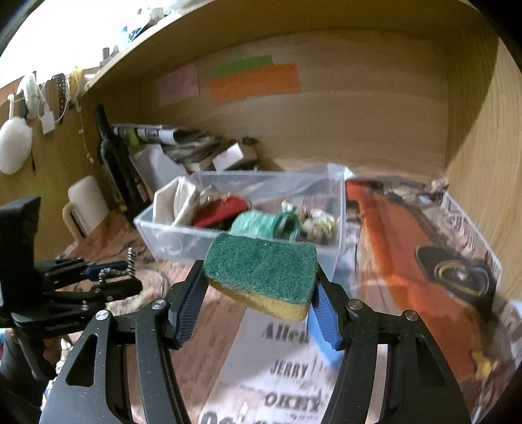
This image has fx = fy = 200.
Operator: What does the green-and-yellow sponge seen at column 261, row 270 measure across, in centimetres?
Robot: 4.1 centimetres.
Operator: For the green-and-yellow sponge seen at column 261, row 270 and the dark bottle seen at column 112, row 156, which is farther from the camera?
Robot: The dark bottle.
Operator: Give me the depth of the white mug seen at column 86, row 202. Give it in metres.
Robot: 0.327 metres.
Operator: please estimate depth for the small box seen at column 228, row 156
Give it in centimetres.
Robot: 40.1 centimetres.
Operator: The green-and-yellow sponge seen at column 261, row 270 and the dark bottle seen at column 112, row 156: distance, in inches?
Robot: 15.8 inches.
